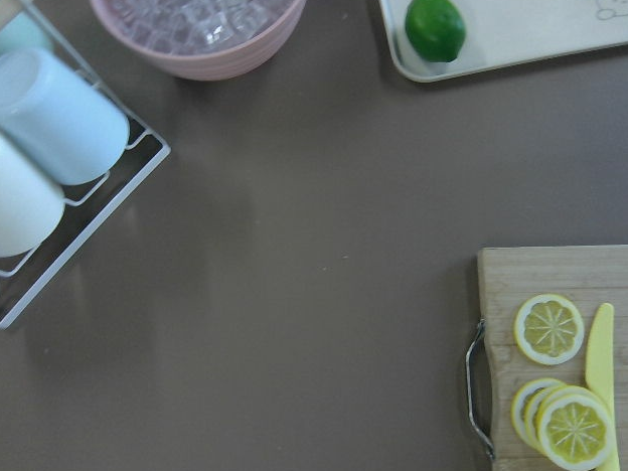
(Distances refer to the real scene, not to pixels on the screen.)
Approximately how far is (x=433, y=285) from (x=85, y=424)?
0.333 meters

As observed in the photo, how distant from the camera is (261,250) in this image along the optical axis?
0.438m

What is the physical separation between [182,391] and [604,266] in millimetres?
388

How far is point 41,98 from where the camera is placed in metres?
0.308

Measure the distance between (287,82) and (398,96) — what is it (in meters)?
0.112

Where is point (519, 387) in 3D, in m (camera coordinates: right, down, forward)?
(0.170, 0.126, 0.384)

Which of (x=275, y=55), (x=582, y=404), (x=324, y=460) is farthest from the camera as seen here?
(x=275, y=55)

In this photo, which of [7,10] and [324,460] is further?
[324,460]

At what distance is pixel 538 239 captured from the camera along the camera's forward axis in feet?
1.409

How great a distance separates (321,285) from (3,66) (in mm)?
291

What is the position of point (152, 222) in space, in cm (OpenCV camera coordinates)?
(-15.5, -1.2, 45.0)

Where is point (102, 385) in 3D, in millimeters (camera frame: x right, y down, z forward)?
(-189, 134, 418)

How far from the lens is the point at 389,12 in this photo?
18.90 inches

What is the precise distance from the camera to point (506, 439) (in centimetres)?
37.7

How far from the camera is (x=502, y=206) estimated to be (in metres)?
0.437

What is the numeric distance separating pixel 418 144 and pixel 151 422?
1.157 ft

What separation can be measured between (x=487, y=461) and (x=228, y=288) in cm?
26.8

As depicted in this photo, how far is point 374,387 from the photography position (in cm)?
40.6

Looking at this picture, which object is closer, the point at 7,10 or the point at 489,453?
the point at 7,10

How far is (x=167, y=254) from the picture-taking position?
442 millimetres

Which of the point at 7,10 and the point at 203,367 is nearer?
the point at 7,10

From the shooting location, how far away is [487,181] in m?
0.443

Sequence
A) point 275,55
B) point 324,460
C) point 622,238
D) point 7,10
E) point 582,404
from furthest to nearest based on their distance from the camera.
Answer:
point 275,55 > point 622,238 > point 324,460 > point 582,404 > point 7,10
